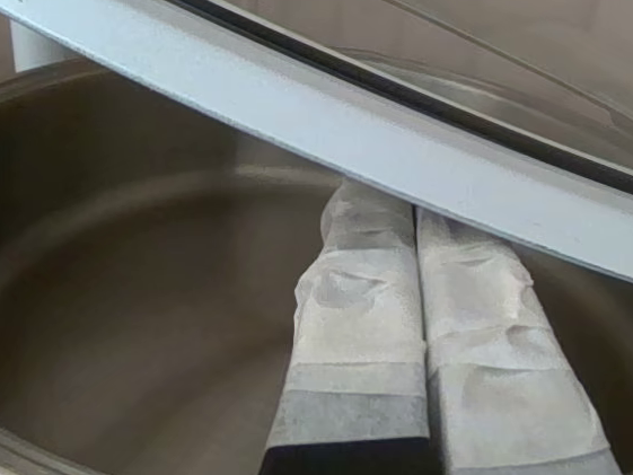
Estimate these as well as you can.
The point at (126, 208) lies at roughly 39cm from the camera.
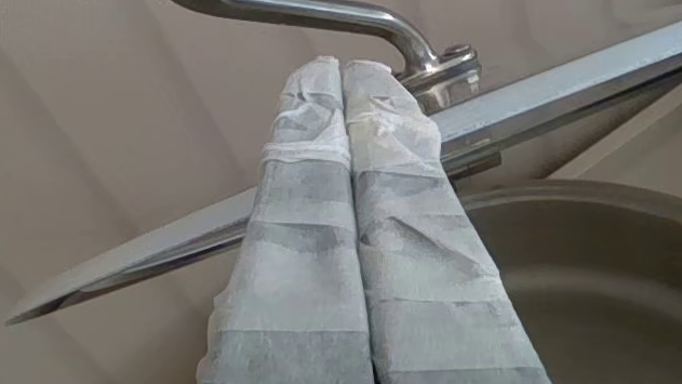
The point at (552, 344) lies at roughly 47cm from the camera.
